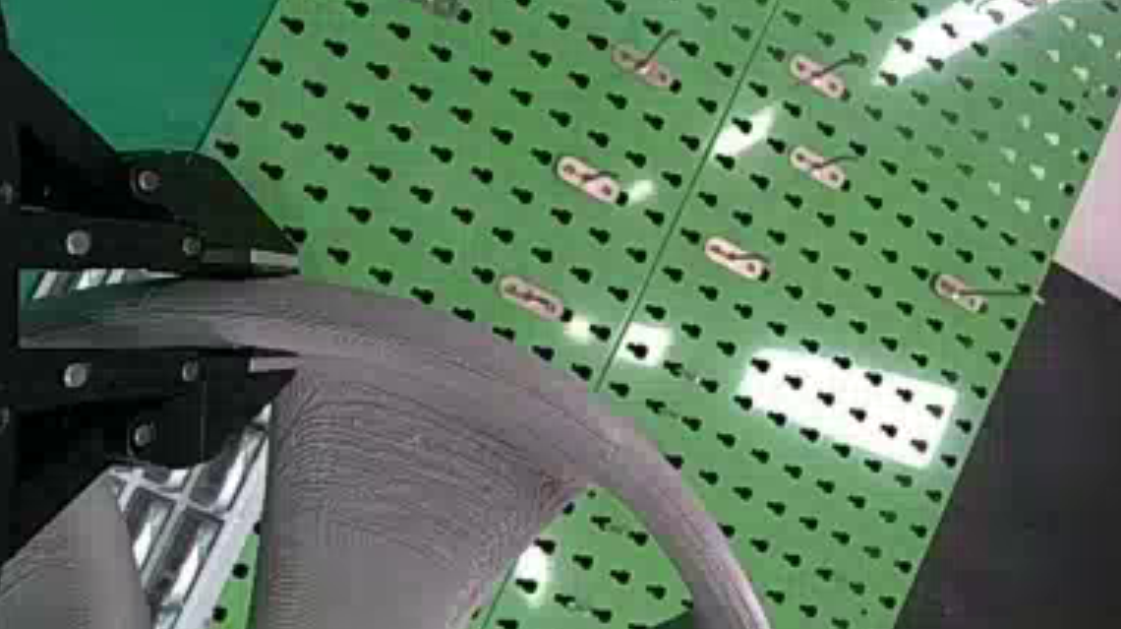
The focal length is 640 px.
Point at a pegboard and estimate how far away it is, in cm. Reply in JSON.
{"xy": [880, 172], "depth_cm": 69.7}
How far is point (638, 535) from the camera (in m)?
0.660
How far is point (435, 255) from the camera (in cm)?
62.4
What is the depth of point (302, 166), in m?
0.590
